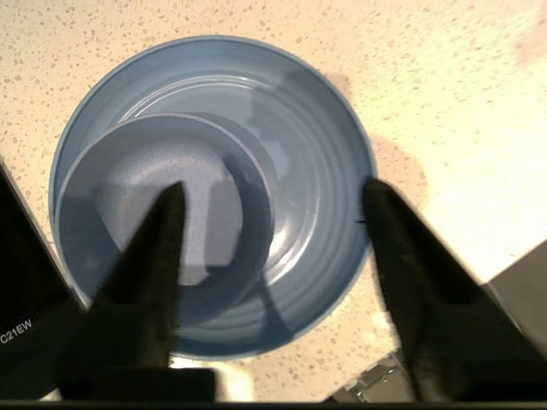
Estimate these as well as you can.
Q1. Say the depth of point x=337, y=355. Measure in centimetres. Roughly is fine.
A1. 24 centimetres

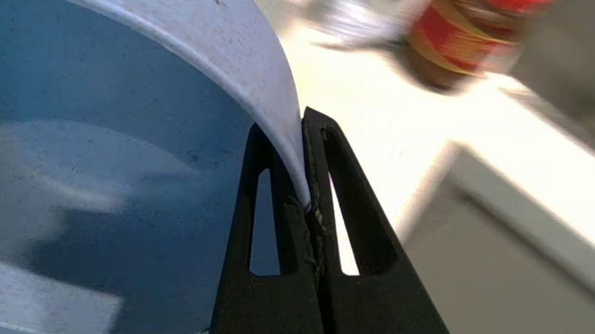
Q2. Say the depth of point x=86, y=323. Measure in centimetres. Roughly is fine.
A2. 16 centimetres

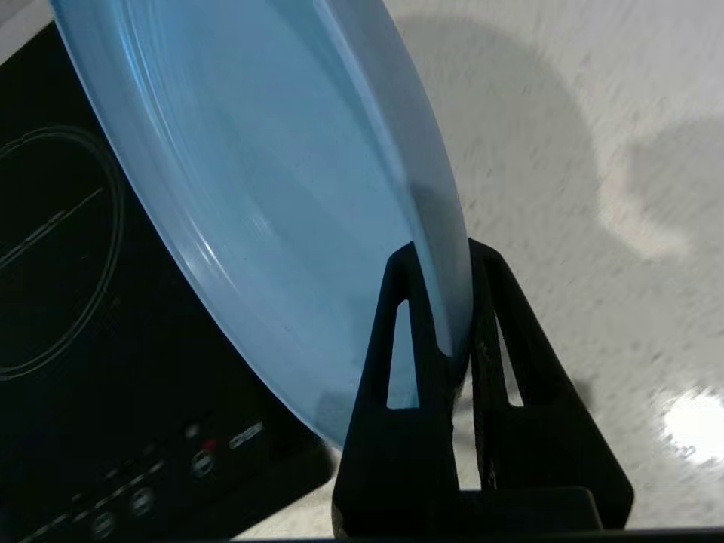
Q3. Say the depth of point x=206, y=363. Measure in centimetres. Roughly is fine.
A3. 31 centimetres

